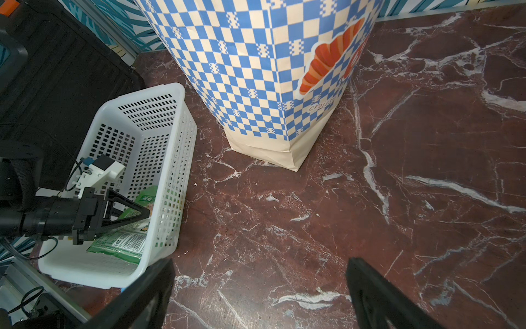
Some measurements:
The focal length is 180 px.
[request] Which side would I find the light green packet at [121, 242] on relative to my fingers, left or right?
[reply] left
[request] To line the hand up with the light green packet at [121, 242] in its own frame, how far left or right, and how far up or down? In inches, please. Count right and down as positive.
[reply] -9.9, 7.3
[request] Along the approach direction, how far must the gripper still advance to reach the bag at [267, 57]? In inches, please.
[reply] 4.9
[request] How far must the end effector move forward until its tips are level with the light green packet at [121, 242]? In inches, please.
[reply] 6.9
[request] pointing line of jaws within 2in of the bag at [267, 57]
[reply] Nope
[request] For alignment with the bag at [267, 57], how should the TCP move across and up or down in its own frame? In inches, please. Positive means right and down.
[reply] 0.3, -3.6
